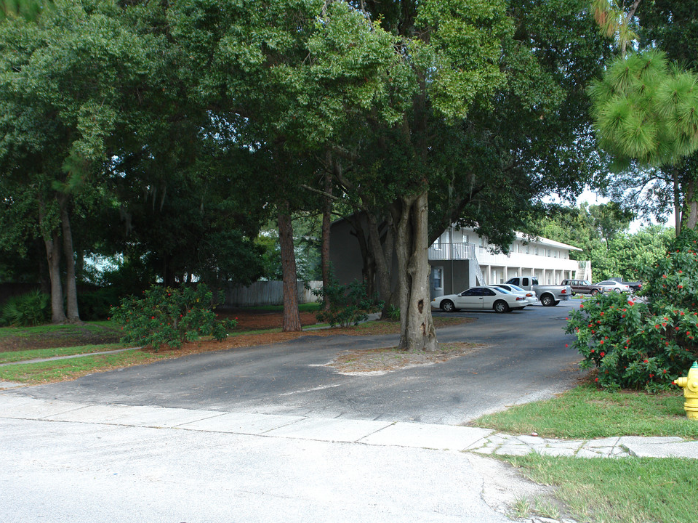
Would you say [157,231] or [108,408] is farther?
[157,231]

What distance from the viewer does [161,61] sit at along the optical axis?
1312 centimetres

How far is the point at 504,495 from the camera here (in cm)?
503

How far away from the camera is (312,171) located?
17222 mm

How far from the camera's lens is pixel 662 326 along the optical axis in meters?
8.86

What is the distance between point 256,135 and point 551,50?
7.37 meters

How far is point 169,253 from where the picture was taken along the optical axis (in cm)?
3063

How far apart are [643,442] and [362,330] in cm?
1512

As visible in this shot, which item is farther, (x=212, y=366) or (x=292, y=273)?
(x=292, y=273)

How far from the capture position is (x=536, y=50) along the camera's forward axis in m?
13.7

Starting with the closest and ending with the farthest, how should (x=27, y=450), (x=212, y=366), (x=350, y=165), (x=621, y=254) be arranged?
(x=27, y=450) → (x=212, y=366) → (x=350, y=165) → (x=621, y=254)

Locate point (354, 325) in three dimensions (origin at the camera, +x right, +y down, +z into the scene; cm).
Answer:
(22, 241, 2265)

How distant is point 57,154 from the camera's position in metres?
15.2

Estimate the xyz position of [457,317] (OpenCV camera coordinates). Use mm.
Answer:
(5185, 2647, 28231)

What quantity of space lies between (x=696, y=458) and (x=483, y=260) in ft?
124

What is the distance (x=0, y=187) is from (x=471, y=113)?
1489cm

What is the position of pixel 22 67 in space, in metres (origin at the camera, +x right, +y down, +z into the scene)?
(-6.58, -3.93, 12.39)

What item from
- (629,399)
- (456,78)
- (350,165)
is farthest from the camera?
(350,165)

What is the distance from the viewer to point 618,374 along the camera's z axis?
30.5 feet

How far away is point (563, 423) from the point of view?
727 cm

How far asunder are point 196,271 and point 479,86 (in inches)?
910

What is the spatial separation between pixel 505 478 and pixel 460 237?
3691 cm
